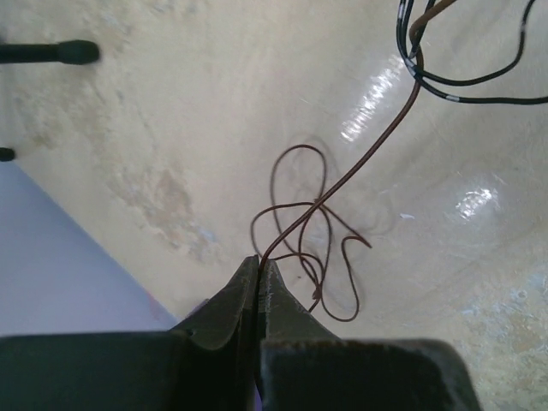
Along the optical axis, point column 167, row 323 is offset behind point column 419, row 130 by 0.265 m.
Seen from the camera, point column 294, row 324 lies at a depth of 0.076 m.
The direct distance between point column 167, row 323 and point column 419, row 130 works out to 0.394 m.
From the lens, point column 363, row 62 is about 0.171 m away.
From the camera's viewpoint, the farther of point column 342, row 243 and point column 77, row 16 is point column 77, row 16.
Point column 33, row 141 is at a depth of 0.392 m.
